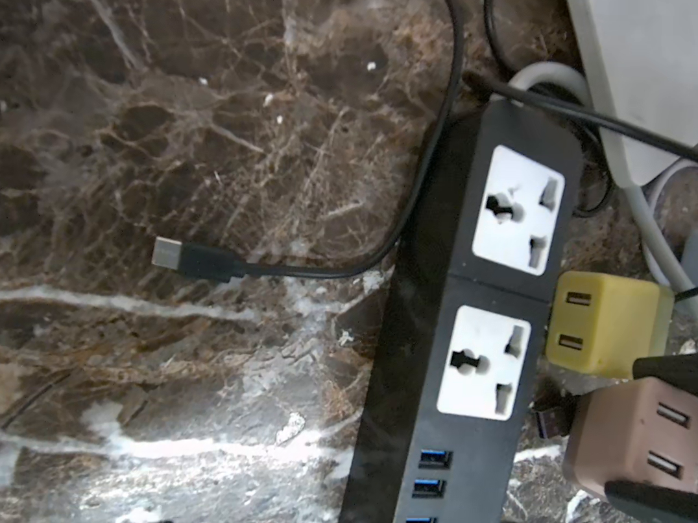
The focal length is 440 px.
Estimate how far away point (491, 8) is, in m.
0.166
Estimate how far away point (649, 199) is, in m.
0.215
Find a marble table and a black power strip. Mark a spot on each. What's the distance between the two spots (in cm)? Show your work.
Marble table: at (116, 181), depth ≈ 12.4 cm
Black power strip: at (469, 503), depth ≈ 15.1 cm
Difference across the image ≈ 14.7 cm
Depth difference = 15.1 − 12.4 = 2.7 cm
Distance = √(difference across the image² + depth difference²) = √(14.7² + 2.7²) = 14.9 cm
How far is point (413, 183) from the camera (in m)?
0.161
